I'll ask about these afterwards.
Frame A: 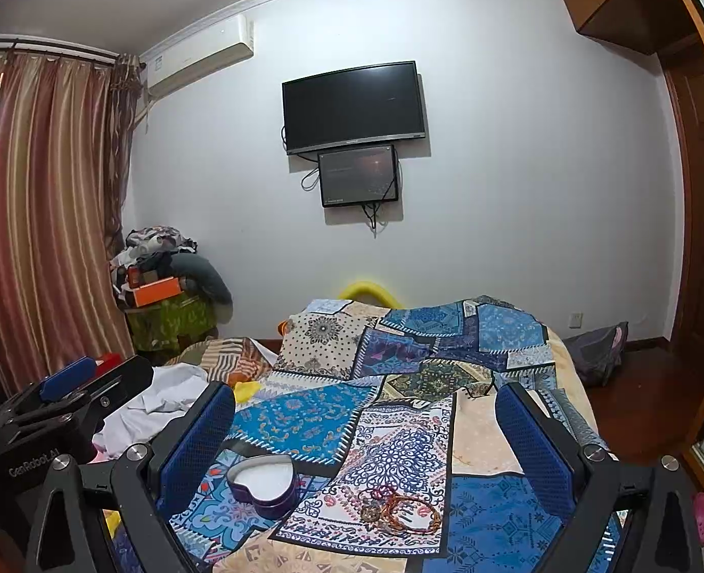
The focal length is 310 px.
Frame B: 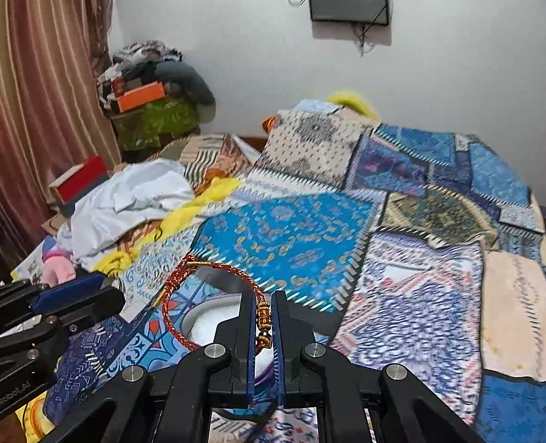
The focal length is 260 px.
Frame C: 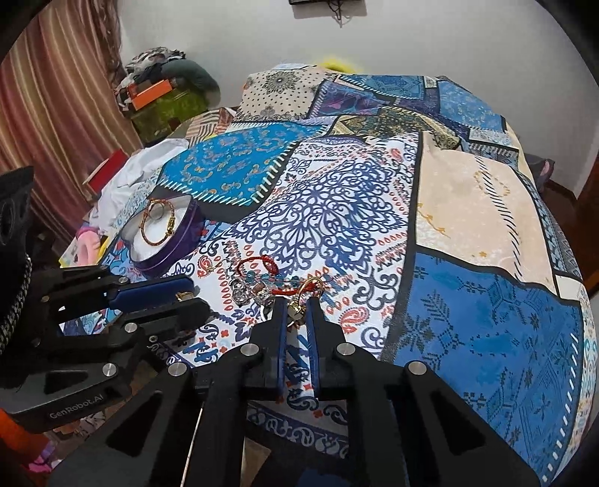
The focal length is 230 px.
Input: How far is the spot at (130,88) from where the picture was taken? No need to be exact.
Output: 3 ft
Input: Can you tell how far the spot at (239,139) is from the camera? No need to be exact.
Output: 1 ft
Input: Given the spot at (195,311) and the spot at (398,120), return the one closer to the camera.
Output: the spot at (195,311)
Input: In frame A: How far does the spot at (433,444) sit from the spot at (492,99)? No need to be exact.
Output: 5 ft
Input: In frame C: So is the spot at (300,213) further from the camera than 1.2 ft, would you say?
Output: no
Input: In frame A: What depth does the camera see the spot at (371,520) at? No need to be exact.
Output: 1 ft
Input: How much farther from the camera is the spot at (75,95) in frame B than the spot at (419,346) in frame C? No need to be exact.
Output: 4 ft
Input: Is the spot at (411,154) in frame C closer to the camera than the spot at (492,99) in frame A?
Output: yes
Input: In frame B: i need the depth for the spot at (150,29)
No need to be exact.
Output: 5 ft
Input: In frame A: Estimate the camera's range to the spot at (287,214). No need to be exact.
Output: 6 ft
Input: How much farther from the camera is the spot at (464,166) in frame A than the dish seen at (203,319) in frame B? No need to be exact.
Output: 4 ft
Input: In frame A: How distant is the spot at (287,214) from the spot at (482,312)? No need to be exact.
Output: 4 ft
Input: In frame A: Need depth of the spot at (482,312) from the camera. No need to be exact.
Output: 3 ft
